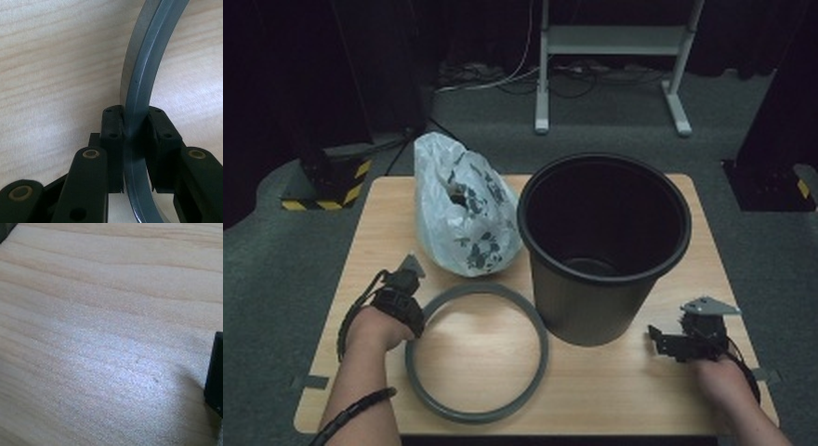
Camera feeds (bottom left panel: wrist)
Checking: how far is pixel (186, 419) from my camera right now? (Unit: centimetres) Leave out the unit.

10

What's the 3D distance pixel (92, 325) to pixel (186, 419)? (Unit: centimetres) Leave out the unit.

4

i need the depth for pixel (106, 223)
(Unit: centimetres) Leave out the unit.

14

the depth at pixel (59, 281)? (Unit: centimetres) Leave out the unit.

12

